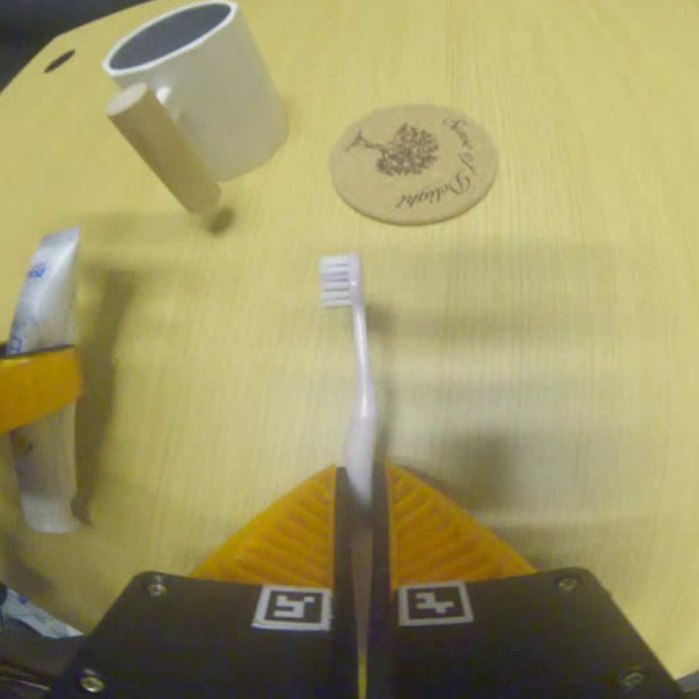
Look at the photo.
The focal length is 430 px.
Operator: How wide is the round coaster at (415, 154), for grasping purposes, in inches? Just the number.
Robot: 3.2
